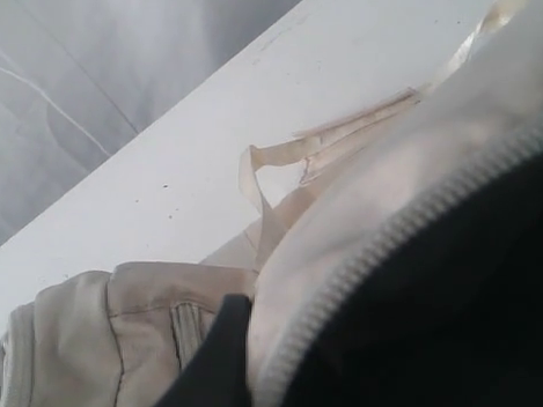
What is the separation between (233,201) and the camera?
0.503m

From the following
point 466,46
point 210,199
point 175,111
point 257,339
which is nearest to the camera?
point 257,339

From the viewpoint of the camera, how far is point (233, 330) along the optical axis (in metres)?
0.100

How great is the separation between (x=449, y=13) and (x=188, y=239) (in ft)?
1.046

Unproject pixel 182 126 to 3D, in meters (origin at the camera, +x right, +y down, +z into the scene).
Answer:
(-0.099, -0.085, 0.623)

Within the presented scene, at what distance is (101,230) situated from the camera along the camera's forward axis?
56.9 centimetres

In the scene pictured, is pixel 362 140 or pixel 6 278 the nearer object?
pixel 362 140

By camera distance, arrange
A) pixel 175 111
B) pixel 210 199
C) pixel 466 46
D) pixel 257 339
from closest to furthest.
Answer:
pixel 257 339
pixel 466 46
pixel 210 199
pixel 175 111

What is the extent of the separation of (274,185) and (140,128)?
332mm

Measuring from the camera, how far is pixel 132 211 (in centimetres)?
56.7

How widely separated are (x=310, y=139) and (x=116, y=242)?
0.212 m

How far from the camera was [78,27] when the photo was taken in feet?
2.097

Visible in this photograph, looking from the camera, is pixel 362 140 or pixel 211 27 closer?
pixel 362 140

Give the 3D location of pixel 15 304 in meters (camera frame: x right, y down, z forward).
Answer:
(-0.251, 0.099, 0.555)

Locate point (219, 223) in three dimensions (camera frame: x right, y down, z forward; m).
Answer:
(-0.045, 0.018, 0.493)

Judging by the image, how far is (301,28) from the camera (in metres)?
0.636

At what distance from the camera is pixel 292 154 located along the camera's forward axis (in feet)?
1.619

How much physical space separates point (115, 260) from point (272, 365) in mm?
466

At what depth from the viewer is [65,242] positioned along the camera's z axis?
585 millimetres

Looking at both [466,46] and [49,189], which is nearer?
[466,46]

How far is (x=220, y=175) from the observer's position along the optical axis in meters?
0.536

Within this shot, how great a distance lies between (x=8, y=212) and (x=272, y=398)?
72.3cm
